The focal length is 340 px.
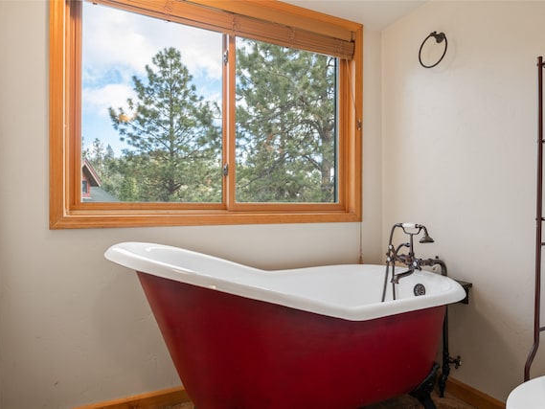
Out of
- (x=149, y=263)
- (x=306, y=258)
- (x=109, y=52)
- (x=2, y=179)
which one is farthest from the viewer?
(x=306, y=258)

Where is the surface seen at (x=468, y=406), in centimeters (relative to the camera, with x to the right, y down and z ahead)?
(96, 99, 165)

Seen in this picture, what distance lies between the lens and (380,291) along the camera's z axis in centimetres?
188

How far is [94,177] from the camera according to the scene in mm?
1727

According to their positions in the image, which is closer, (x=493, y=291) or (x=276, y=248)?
(x=493, y=291)

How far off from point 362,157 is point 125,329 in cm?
167

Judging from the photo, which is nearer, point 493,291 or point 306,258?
point 493,291

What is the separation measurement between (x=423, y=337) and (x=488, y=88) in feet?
3.94

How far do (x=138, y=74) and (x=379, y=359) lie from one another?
5.79 ft

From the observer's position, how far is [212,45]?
1.96 metres

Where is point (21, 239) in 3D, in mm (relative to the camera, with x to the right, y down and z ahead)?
(-1071, 151, 1488)

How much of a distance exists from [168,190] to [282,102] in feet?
2.90

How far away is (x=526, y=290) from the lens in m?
1.47

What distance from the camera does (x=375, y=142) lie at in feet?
7.47

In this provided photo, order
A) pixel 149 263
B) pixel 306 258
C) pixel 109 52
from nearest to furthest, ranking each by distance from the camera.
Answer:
pixel 149 263
pixel 109 52
pixel 306 258

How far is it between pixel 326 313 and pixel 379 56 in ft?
6.12

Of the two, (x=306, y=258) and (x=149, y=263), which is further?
(x=306, y=258)

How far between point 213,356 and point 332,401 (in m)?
0.48

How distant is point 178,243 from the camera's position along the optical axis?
68.7 inches

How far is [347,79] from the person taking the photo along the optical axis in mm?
2267

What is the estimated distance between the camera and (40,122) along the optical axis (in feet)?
4.97

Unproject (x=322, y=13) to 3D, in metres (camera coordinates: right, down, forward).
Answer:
(0.31, -1.17, 2.10)

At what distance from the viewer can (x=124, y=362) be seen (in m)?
1.64
